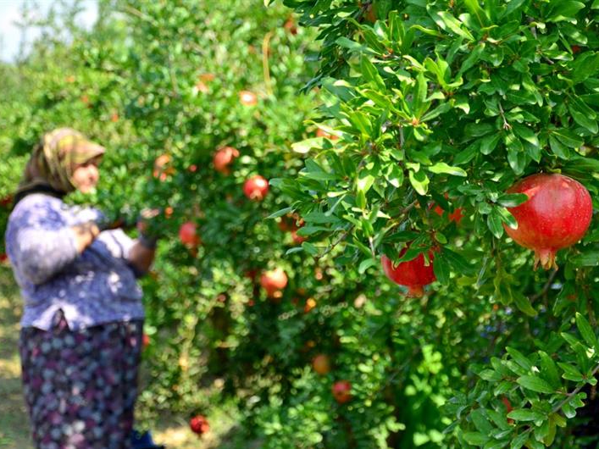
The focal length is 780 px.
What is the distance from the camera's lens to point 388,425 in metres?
2.70

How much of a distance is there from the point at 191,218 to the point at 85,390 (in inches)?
29.9

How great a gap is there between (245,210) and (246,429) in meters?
1.67

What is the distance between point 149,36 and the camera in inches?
114

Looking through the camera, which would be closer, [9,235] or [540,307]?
[540,307]

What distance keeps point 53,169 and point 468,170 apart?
218 cm

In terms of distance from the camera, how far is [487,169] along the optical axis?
1114 mm

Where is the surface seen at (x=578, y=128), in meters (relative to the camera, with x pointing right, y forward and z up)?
(0.40, 1.13, 0.14)

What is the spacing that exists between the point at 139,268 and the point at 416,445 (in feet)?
4.05

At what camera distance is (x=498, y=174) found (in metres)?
1.10

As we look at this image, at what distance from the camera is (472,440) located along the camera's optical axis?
1.23 m

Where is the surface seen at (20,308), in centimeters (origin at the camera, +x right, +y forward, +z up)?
(-297, 831, -90)

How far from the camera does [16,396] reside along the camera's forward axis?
5.94 metres

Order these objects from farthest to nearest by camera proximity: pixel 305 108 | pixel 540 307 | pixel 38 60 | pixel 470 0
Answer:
pixel 38 60 > pixel 305 108 > pixel 540 307 > pixel 470 0

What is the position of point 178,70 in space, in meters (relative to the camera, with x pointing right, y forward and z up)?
(-0.42, 2.69, 0.53)

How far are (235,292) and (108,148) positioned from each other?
49.4 inches

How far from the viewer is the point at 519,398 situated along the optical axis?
4.35 ft

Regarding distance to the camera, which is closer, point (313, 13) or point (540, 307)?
point (313, 13)

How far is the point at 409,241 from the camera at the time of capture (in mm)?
1199

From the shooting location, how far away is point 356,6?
1265 mm

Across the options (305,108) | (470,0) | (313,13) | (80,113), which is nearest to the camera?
(470,0)

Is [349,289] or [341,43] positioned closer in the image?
[341,43]

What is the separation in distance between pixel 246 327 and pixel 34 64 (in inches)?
234
